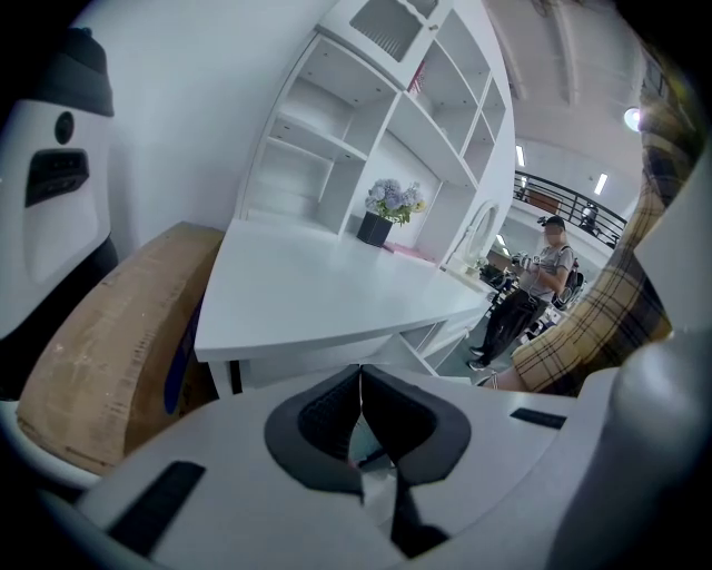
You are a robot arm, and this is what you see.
(1) Depth ordering question: the point at (251, 337) in front of the shelves at (378, 135) relative to the camera?
Solution: yep
(2) Would you say the point at (214, 380) or the point at (247, 366) is farther from the camera?
Solution: Probably the point at (247, 366).
(3) Work out how far the point at (253, 338) is from the camera's viewpoint. [centimeters]
Solution: Its depth is about 10.8 centimeters.
(4) Tell me which of the point at (228, 352) and the point at (397, 159) is more distant from the lens.
Solution: The point at (397, 159) sits farther back.
(5) what is distance between the point at (247, 366) and the shelves at (378, 135)
[centimeters]
Solution: Straight line: 59.4 centimeters.
(6) For this image, determine the depth of the point at (334, 189). [centimeters]
Solution: It's 53.0 centimeters away.
